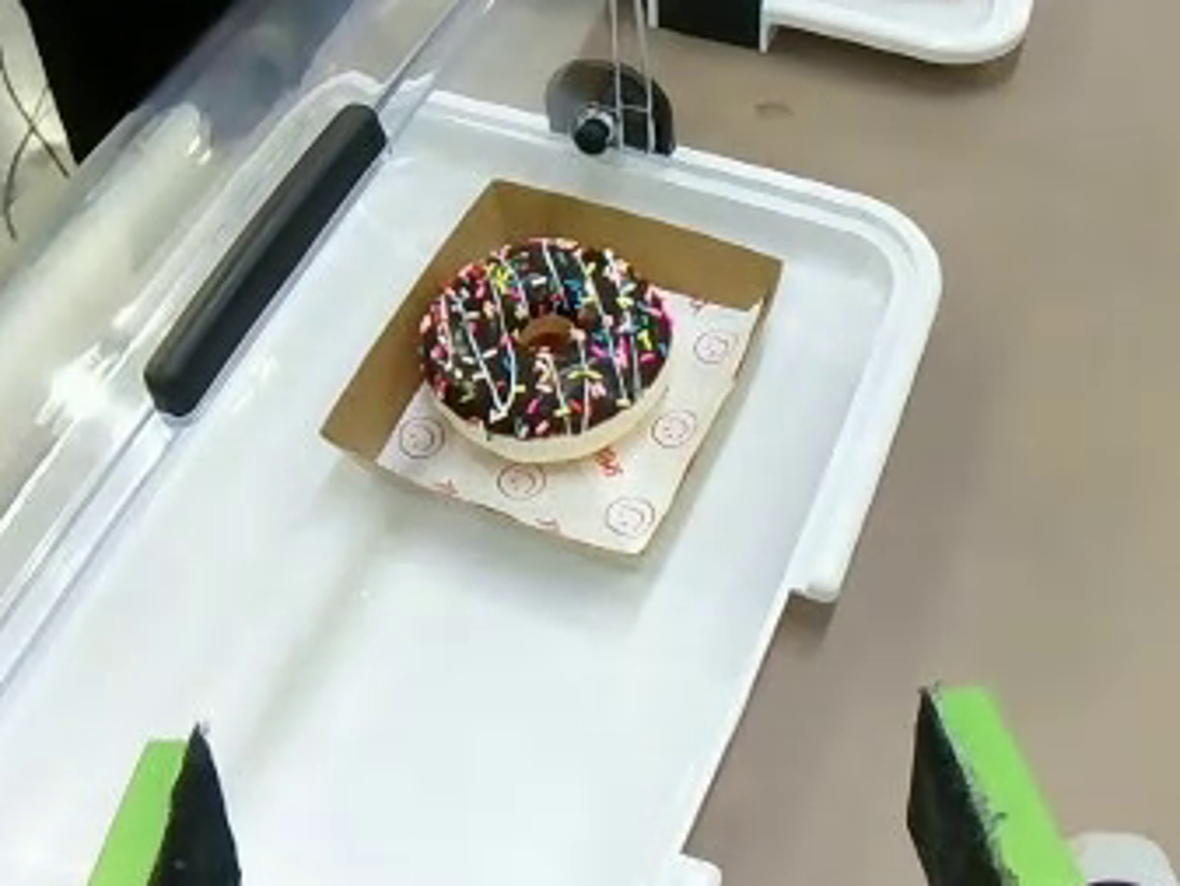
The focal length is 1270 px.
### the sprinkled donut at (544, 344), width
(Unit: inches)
Around 4in, I'd say.

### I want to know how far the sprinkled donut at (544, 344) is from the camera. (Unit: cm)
Approximately 47cm.

